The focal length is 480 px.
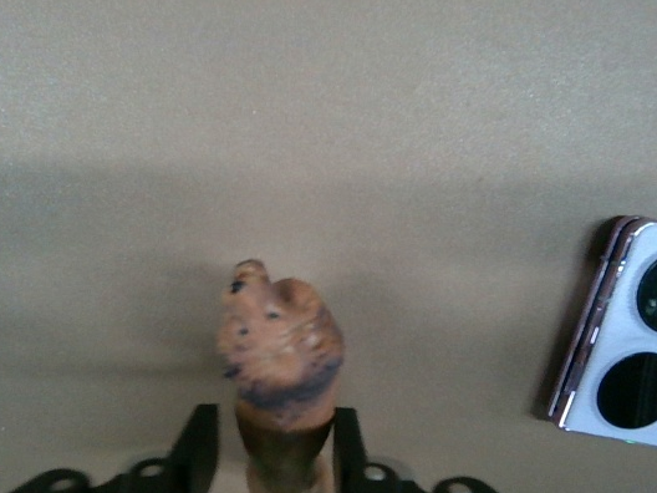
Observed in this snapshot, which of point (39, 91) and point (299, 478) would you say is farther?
point (39, 91)

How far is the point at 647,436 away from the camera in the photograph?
0.611ft

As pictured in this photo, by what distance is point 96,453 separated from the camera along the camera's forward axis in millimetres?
183

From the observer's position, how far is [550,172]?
182mm

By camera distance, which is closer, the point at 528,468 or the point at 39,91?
the point at 39,91

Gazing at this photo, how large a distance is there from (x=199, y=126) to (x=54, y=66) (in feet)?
0.169

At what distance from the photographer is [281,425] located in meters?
0.125

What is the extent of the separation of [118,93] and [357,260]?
10.2 cm

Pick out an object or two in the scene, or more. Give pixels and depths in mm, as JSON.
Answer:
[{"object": "pale-lavender phone", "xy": [646, 354], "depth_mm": 180}, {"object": "lion statue", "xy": [279, 354], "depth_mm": 113}]

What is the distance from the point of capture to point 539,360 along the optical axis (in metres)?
0.194

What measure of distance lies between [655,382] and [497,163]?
101 mm

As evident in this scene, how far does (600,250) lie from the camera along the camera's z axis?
7.44 inches

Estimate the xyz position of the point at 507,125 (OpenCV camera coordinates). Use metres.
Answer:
(0.064, -0.043, 0.178)

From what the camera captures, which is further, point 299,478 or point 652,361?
point 652,361

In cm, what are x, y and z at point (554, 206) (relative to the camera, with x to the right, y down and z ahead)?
(8.4, -1.5, 18.4)

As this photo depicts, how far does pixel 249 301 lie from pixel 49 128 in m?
0.107

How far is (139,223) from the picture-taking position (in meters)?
0.171

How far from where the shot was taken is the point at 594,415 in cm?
18.4
